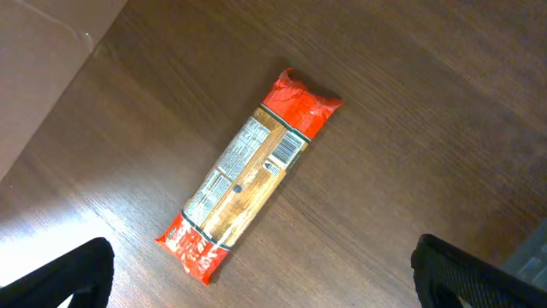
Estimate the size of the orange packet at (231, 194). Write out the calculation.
Actual size ≈ 28.3 cm
Edges: (181, 263), (309, 91)
Size in pixels = sqrt((309 - 181)^2 + (263 - 91)^2) = 214 px
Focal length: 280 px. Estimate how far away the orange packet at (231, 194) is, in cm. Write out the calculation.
Distance = focal length * actual size / size in pixels = 280 * 28.3 / 214 = 37.0 cm
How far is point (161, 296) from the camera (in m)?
0.406
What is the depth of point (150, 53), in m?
0.416
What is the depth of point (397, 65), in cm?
36.4
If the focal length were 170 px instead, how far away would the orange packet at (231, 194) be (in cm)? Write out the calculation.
Distance = focal length * actual size / size in pixels = 170 * 28.3 / 214 = 22.5 cm
